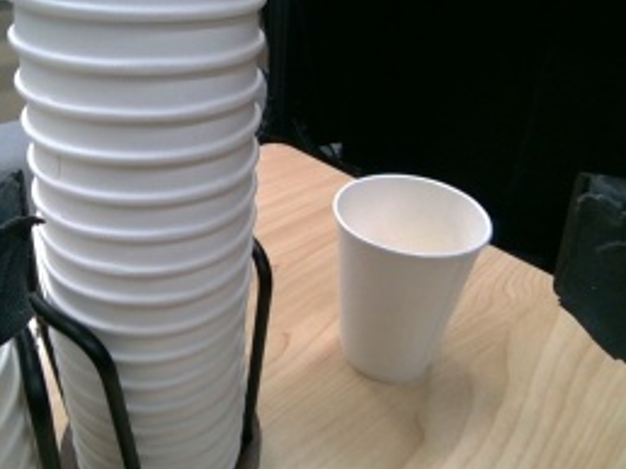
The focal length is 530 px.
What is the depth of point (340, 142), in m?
1.566
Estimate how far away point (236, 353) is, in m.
0.232
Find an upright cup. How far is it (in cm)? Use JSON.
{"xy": [406, 273], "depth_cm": 27.7}
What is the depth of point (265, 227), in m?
0.487
